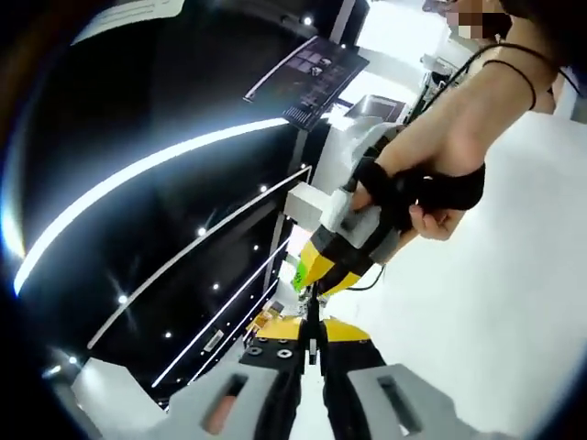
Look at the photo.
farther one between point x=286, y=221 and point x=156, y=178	point x=286, y=221
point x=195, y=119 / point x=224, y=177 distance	1.15 metres
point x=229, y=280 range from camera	4.52 metres
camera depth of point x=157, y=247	2.14 metres
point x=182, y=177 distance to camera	2.08 metres
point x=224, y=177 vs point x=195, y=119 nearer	point x=195, y=119
